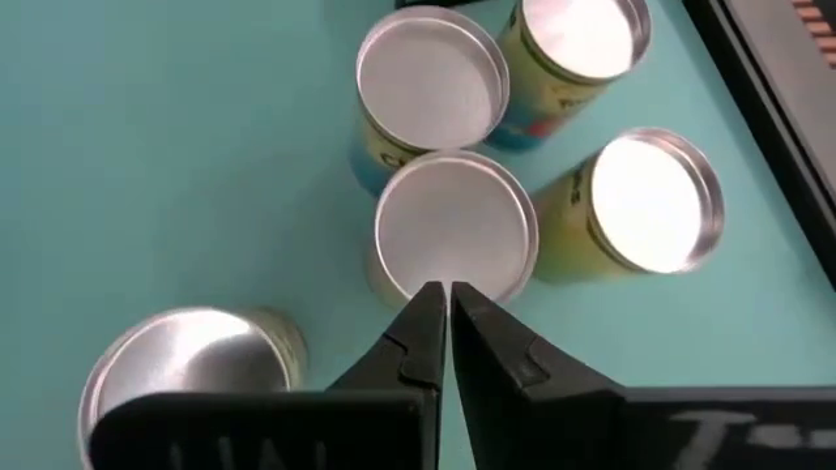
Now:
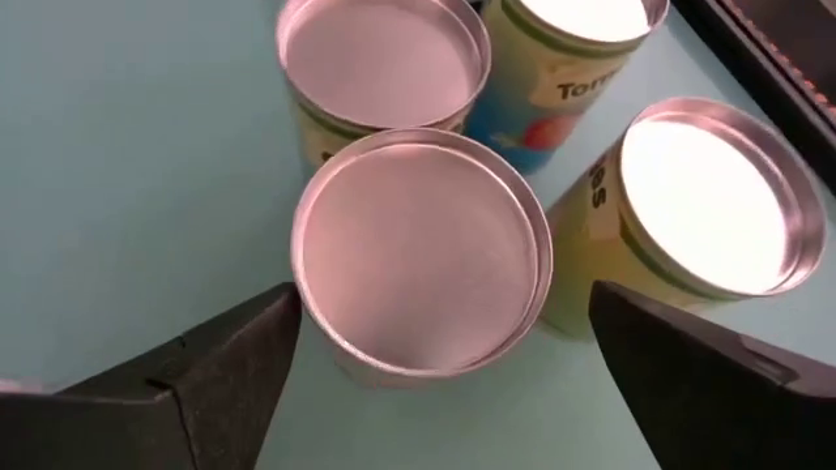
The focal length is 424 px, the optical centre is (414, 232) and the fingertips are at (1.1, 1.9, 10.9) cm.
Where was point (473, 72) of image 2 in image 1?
[496, 102]
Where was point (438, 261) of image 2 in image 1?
[465, 246]
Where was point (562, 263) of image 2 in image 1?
[547, 236]
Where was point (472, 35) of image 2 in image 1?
[498, 72]
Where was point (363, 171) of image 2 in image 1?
[419, 178]
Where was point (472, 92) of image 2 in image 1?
[494, 119]
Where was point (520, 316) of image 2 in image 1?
[517, 284]
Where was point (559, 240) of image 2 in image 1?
[545, 220]
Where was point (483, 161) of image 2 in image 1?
[499, 176]
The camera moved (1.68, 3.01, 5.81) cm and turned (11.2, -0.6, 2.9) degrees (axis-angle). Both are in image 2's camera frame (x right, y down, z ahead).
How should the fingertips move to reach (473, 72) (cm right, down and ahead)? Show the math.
Match in image 1: (496, 102)
Lens distortion: small
Without the rotation = (496, 102) rotated by (-11.2, 0.6, -2.9) degrees = (493, 185)
Parallax in y = 185 - 72 = 113 px
Pixels from centre = 185 - 232 = -47 px
Depth = (focal length * move down - pixels from centre * move ahead) / parallax = (424 * 3.01 - (-47) * 5.81) / 113 = (1276.24 - (-273.07)) / 113 = 1549.31 / 113 = 13.7 cm
Right of the camera = (x - centre x) * depth / focal length = (473 - 414) * 13.7 / 424 = 1.9 cm
Down from the camera = (y - centre y) * depth / focal length = (72 - 232) * 13.7 / 424 = -5.2 cm
From the fingertips = (right, down, depth) - fingertips = (1.9, -5.2, 13.7) - (1.1, 1.9, 10.9) = (0.8, -7.1, 2.8) cm
Would closing now pinch that exact spot? no
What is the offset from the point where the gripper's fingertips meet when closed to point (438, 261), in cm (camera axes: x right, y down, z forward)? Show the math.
Match in image 1: (465, 246)
Lens distortion: small
Without the rotation = (465, 246) rotated by (-11.2, 0.6, -2.9) degrees = (474, 328)
Parallax in y = 328 - 261 = 67 px
Pixels from centre = 328 - 232 = 96 px
Depth = (focal length * move down - pixels from centre * move ahead) / parallax = (424 * 3.01 - 96 * 5.81) / 67 = (1276.24 - 557.76) / 67 = 718.48 / 67 = 10.7 cm
Right of the camera = (x - centre x) * depth / focal length = (438 - 414) * 10.7 / 424 = 0.6 cm
Down from the camera = (y - centre y) * depth / focal length = (261 - 232) * 10.7 / 424 = 0.7 cm
From the fingertips = (right, down, depth) - fingertips = (0.6, 0.7, 10.7) - (1.1, 1.9, 10.9) = (-0.5, -1.2, -0.2) cm
Would closing now pinch that exact spot? maybe
